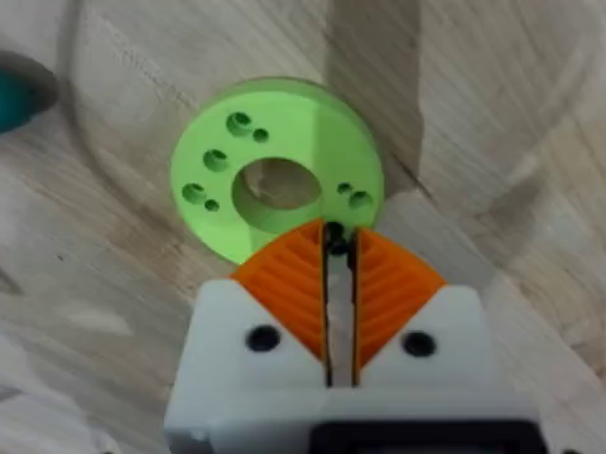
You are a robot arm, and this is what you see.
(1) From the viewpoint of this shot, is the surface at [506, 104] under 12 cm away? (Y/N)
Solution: N
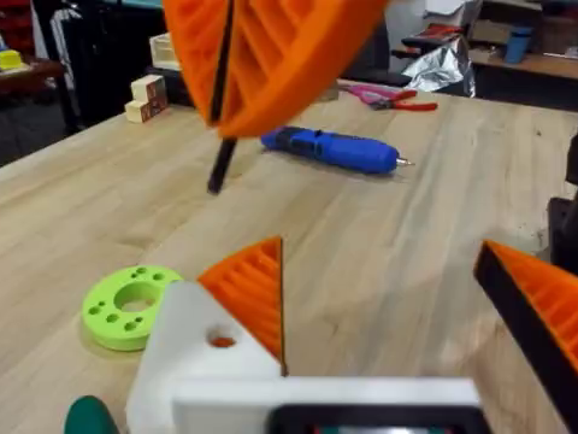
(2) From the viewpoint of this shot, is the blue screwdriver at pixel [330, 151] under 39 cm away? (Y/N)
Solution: N
